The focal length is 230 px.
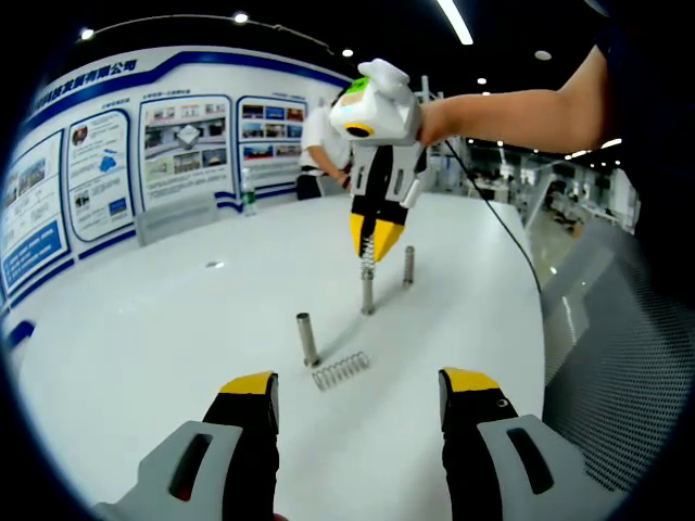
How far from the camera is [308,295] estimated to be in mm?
325

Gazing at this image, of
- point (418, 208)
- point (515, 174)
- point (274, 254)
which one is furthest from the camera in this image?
point (515, 174)

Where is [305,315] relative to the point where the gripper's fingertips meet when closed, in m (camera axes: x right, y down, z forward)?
(-0.043, -0.018, 0.069)

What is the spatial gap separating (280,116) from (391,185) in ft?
8.402

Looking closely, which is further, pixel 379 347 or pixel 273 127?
pixel 273 127

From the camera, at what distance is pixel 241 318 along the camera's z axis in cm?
27.1

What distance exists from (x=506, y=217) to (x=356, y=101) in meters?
0.966

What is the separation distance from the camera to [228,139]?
1.718 m

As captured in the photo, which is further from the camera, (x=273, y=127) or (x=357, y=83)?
(x=273, y=127)

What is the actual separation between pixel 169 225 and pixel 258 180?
5.190 ft

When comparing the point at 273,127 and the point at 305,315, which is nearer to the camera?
the point at 305,315

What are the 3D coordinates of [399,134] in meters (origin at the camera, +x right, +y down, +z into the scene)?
(0.040, -0.117, 0.177)

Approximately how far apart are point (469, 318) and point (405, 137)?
0.221 m

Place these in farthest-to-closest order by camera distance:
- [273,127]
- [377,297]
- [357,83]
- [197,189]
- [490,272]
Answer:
[273,127], [197,189], [490,272], [377,297], [357,83]

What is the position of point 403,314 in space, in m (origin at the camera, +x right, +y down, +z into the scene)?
(0.061, 0.060, 0.277)

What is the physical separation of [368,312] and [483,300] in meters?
0.170

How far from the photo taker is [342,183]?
4.895 ft

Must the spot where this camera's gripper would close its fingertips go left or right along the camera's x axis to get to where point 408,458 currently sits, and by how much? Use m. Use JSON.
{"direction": "right", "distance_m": 0.034}

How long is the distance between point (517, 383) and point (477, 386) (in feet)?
0.467

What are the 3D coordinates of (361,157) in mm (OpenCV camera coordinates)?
(8, -122, 239)

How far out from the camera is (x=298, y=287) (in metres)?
0.349

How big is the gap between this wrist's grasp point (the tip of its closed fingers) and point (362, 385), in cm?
8.1

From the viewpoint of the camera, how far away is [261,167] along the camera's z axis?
2115 mm

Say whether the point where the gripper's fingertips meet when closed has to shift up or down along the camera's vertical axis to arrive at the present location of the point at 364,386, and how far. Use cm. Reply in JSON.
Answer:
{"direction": "down", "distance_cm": 4.6}

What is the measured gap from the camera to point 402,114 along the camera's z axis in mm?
168

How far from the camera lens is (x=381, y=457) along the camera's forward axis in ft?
0.388

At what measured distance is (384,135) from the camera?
184mm
